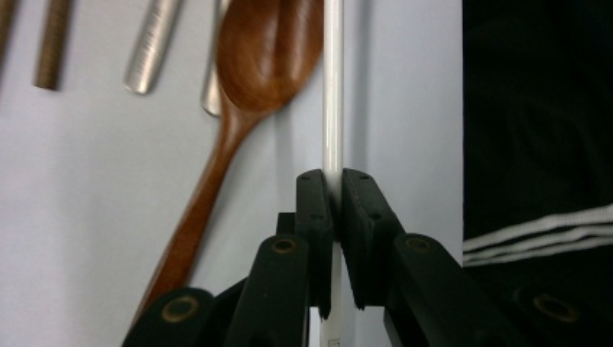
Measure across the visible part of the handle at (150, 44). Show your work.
Actual size ≈ 1.3 cm
Edges: (138, 40), (164, 49)
Apparent size = √((164 - 138)² + (49 - 40)²) = 28 px
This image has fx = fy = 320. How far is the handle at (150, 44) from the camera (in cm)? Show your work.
Distance from the camera = focal length × actual size / apparent size = 320 × 1.3 / 28 = 14.9 cm
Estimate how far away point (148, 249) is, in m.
0.14
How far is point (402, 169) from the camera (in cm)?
13.9
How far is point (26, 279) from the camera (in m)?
0.15
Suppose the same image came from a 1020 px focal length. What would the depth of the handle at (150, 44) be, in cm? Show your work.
Distance from the camera = focal length × actual size / apparent size = 1020 × 1.3 / 28 = 47.4 cm
